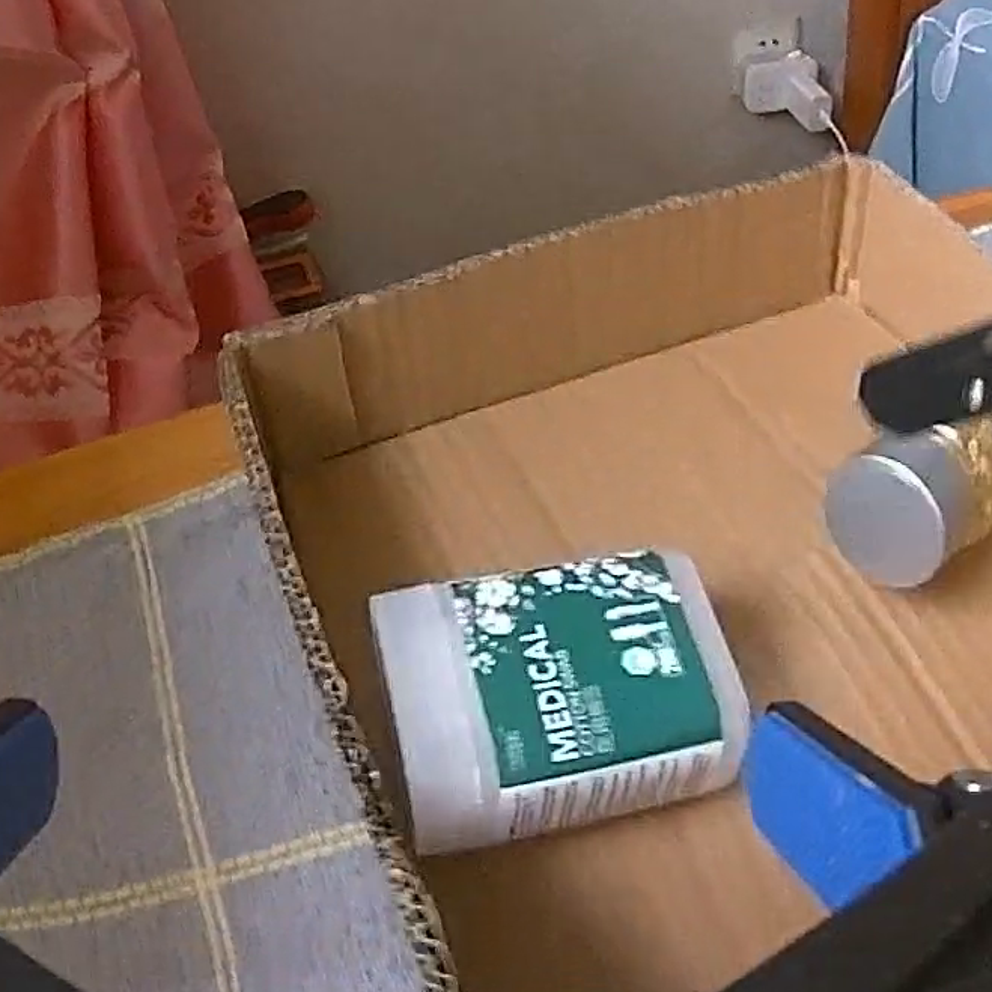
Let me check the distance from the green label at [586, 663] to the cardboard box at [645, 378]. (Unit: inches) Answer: 6.7in.
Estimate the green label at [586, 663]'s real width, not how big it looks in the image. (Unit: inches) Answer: 2.1in.
